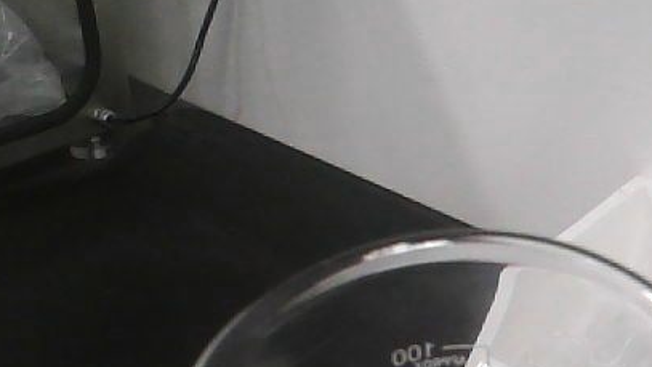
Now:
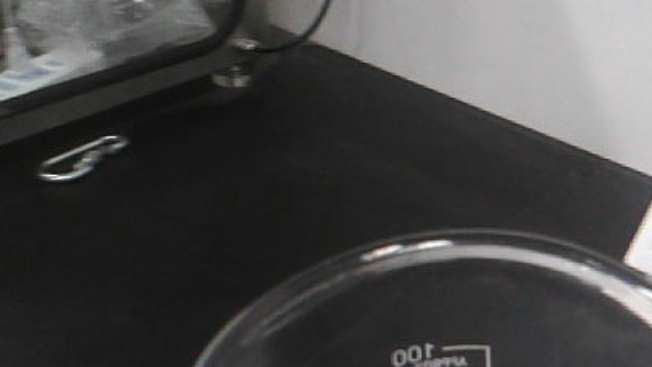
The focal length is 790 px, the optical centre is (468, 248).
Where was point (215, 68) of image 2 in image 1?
[70, 140]
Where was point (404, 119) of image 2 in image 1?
[279, 187]
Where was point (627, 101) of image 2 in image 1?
[503, 172]
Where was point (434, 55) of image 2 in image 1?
[312, 119]
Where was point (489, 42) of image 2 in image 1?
[364, 107]
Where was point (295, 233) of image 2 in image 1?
[128, 328]
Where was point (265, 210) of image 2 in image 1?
[99, 301]
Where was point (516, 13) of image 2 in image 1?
[388, 78]
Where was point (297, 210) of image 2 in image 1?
[136, 300]
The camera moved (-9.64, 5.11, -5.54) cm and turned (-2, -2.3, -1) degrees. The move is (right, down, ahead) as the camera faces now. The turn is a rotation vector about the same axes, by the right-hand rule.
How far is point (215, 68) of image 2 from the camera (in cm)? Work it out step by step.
Match in image 1: (70, 140)
Lens distortion: small
Without the rotation = (70, 140) rotated by (2, 2.3, 1) degrees = (109, 108)
Parallax in x = 109 - 215 = -106 px
Pixels from centre = 109 - 468 = -359 px
Depth = (focal length * move right - pixels from centre * move ahead) / parallax = (790 * (-9.64) - (-359) * (-5.54)) / (-106) = (-7615.6 - 1988.86) / (-106) = -9604.46 / (-106) = 90.6 cm
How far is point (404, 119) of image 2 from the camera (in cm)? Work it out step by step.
Match in image 1: (279, 187)
Lens distortion: small
Without the rotation = (279, 187) rotated by (2, 2.3, 1) degrees = (313, 157)
Parallax in x = 313 - 404 = -91 px
Pixels from centre = 313 - 468 = -155 px
Depth = (focal length * move right - pixels from centre * move ahead) / parallax = (790 * (-9.64) - (-155) * (-5.54)) / (-91) = (-7615.6 - 858.7) / (-91) = -8474.3 / (-91) = 93.1 cm
